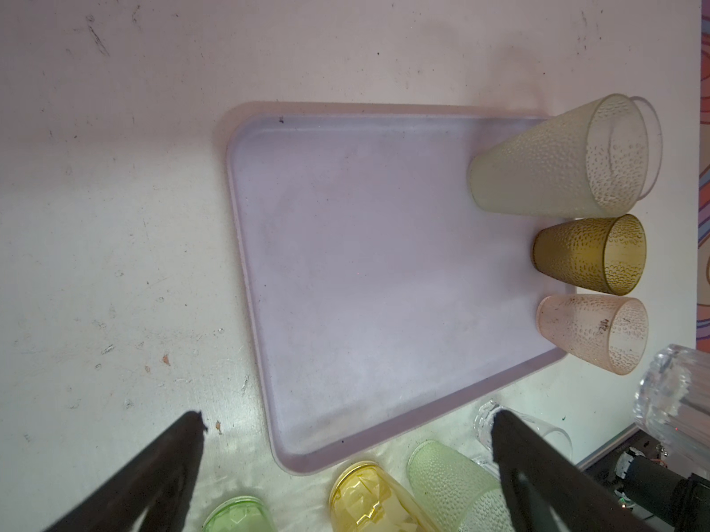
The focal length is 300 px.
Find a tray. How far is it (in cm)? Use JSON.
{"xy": [396, 287], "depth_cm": 27.9}
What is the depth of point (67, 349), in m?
0.189
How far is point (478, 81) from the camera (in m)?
0.302
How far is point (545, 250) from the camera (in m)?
0.333
